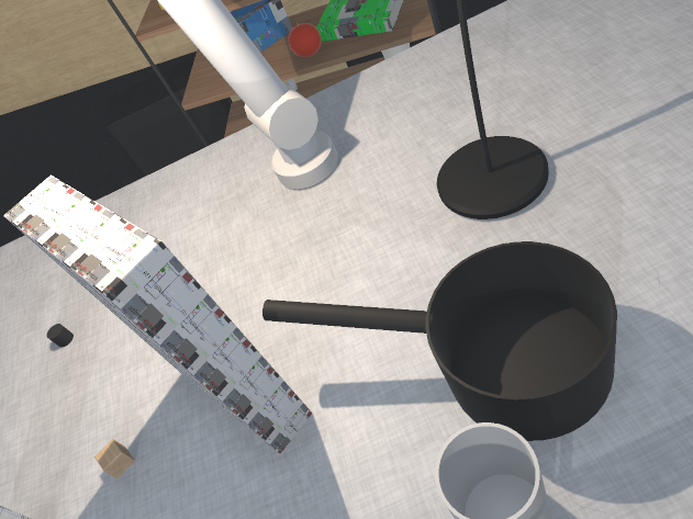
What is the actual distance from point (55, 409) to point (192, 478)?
10.04 inches

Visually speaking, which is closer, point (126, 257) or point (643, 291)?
point (126, 257)

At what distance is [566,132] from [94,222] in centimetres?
60.3

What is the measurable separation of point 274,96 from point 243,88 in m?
0.04

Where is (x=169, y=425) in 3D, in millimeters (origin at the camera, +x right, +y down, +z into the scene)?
(-210, 197, 719)

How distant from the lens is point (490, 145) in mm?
806

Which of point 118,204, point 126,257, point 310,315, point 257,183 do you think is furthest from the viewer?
point 118,204

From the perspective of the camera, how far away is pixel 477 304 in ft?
2.15

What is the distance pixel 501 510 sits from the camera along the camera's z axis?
0.53 m

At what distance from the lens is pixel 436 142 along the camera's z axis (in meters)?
0.87

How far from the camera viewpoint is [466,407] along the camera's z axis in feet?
1.89

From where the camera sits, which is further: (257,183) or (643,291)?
(257,183)

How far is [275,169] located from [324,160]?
7.9cm

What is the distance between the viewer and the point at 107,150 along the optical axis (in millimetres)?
2654

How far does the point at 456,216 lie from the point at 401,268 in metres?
0.10

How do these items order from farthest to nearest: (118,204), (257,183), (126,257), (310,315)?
1. (118,204)
2. (257,183)
3. (310,315)
4. (126,257)

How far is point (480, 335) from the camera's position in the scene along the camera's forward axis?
2.129ft

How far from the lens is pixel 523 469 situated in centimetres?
51.8

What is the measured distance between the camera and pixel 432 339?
0.57 meters

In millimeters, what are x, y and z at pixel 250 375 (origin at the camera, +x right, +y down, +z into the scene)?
(-90, 110, 568)

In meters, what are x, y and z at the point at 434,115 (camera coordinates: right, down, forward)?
(0.134, -0.219, 0.913)

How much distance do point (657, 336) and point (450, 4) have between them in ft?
7.20
